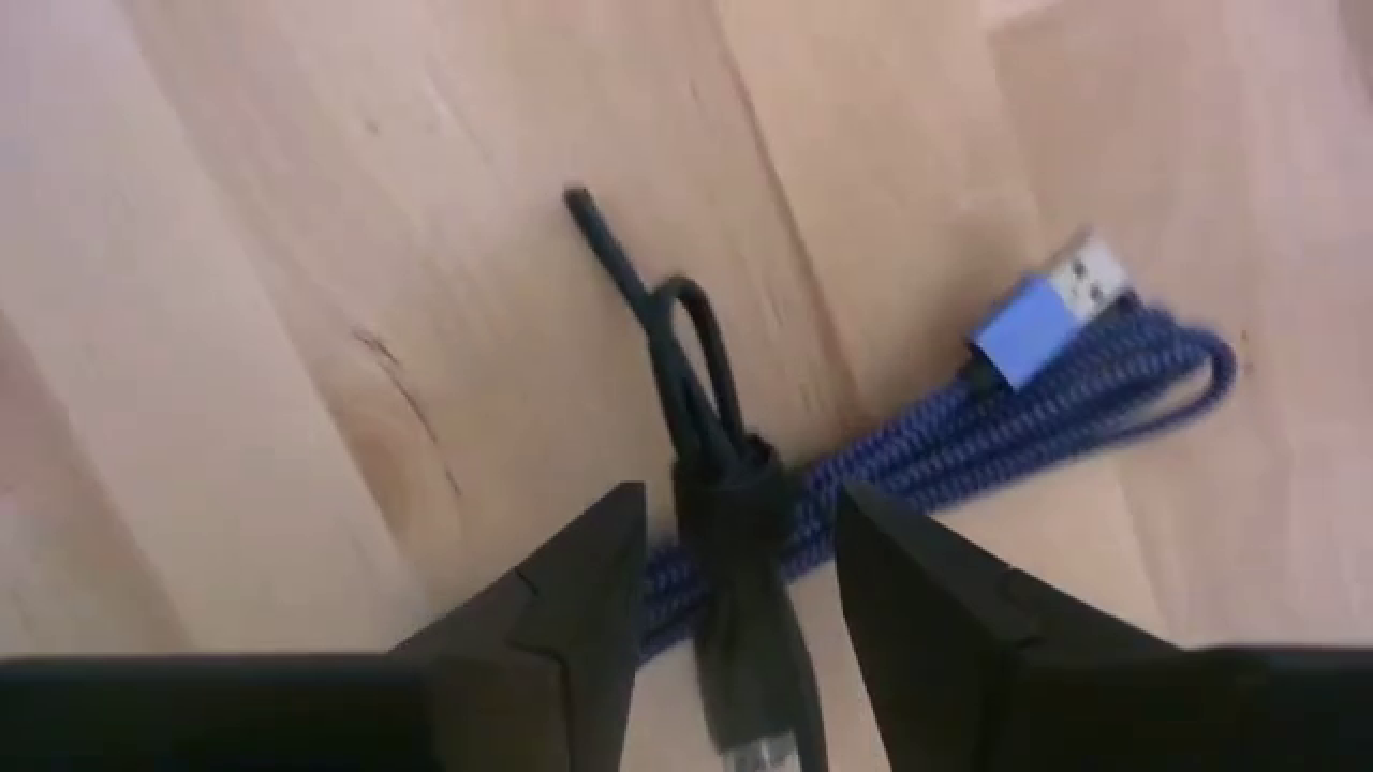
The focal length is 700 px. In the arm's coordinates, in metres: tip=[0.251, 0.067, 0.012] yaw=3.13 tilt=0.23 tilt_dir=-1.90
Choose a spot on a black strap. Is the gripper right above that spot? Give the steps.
Black strap: pixel (719, 483)
Spot straight below the gripper: (741, 495)
Error right in the image ~ -0.003 m
Error up in the image ~ 0.002 m
Image right, in the arm's axes = (cos(yaw), sin(yaw)) = (cos(3.13), sin(3.13)) = (-1.000, 0.012)
Image up, in the arm's axes = (-sin(yaw), cos(yaw)) = (-0.012, -1.000)
Move = error right * image right + error up * image up = -0.003 * (-1.000, 0.012) + 0.002 * (-0.012, -1.000) = (0.003, -0.002) m
Target = tip + move = (0.251, 0.067) + (0.003, -0.002) = (0.254, 0.065) m
Distance to move = sqrt(0.003**2 + (-0.002)**2) = 0.004 m
Lined up (within 0.02 m)? 0.004 < 0.02, so yes
